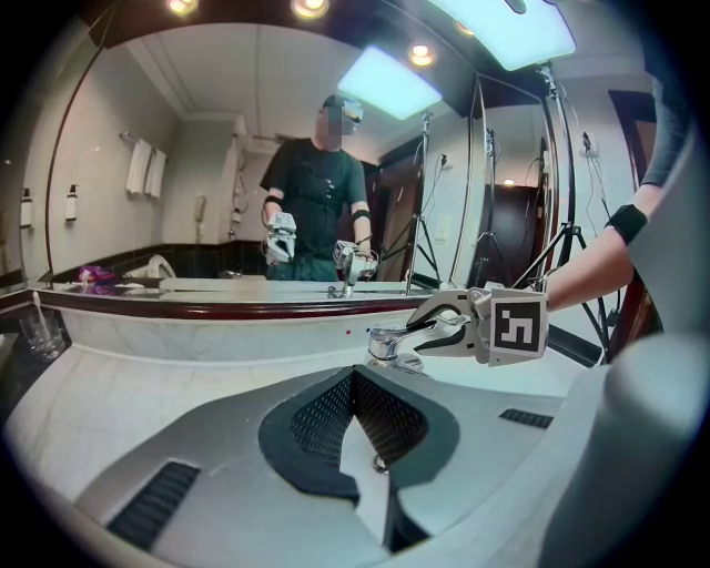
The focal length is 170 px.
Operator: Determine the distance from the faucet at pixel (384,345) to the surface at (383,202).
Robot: 1897 mm
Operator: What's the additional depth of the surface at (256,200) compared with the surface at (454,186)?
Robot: 908 mm
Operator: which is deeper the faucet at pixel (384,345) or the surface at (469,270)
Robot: the surface at (469,270)
